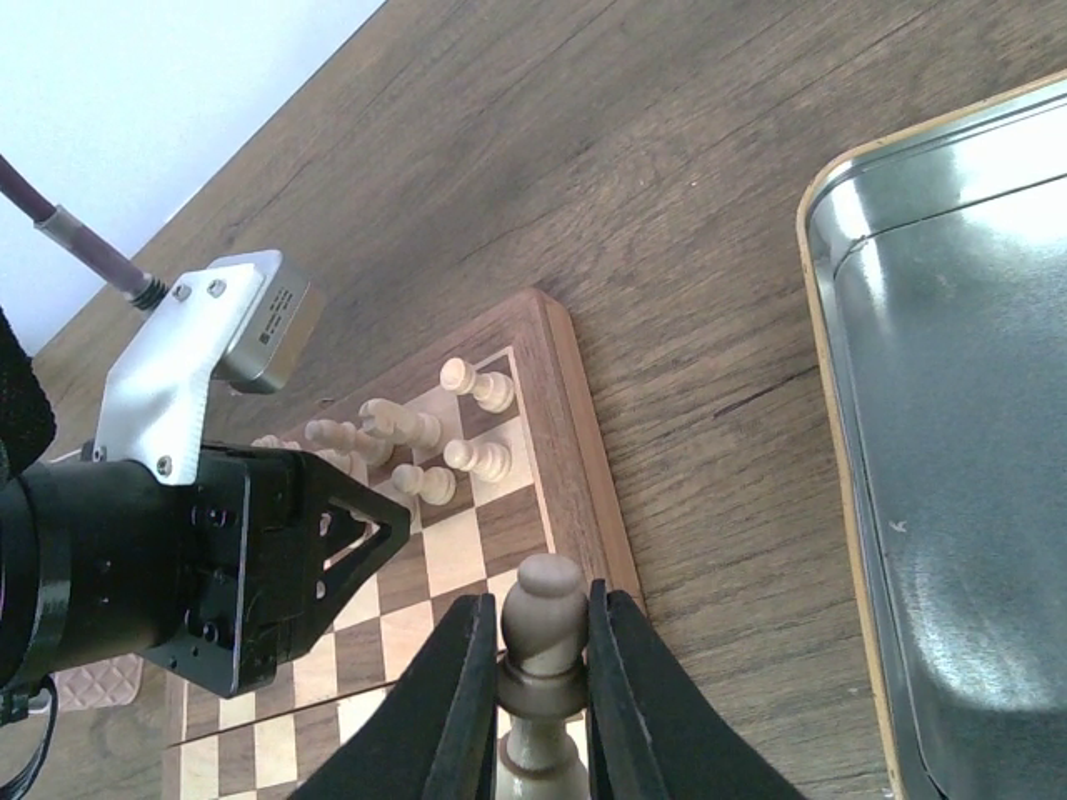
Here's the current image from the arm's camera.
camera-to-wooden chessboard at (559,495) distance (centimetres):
24.9
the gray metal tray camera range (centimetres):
21.2
